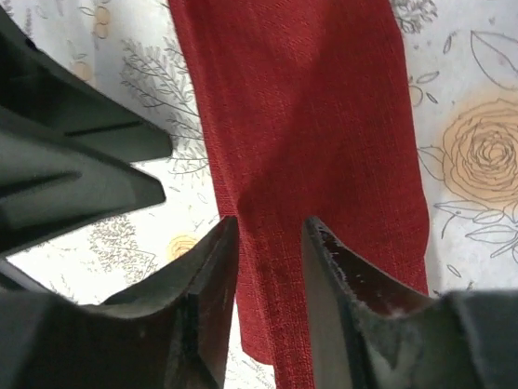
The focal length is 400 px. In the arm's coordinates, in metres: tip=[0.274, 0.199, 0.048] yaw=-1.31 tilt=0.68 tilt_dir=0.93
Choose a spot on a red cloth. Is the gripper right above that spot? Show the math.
Red cloth: pixel (288, 33)
Going straight down, the gripper lands at: (288, 207)
Error right in the image ≈ -0.006 m
Error up in the image ≈ 0.067 m
Image right, in the arm's axes = (cos(yaw), sin(yaw)) = (cos(-1.31), sin(-1.31)) = (0.258, -0.966)
Image up, in the arm's axes = (-sin(yaw), cos(yaw)) = (0.966, 0.258)
Move = error right × image right + error up × image up = -0.006 × (0.258, -0.966) + 0.067 × (0.966, 0.258) = (0.063, 0.023) m
New position = tip + move = (0.274, 0.199) + (0.063, 0.023) = (0.337, 0.222) m
Length of the move = √(0.063² + 0.023²) = 0.067 m
Lined up (within 0.02 m)? 0.067 ≥ 0.02, so no
